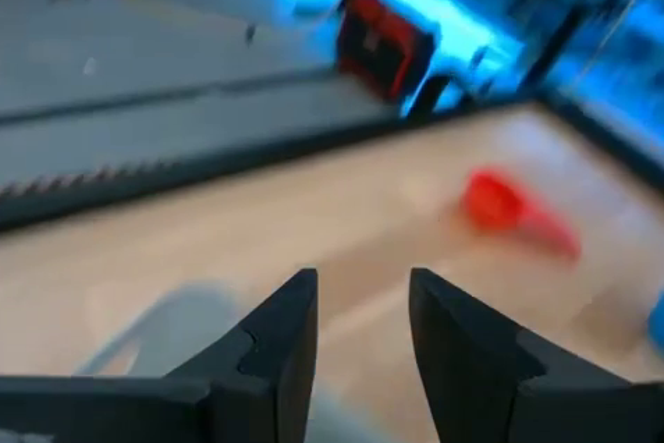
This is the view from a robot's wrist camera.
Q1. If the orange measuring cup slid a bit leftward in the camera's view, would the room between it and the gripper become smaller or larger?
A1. smaller

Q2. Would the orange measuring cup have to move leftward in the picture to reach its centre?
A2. yes

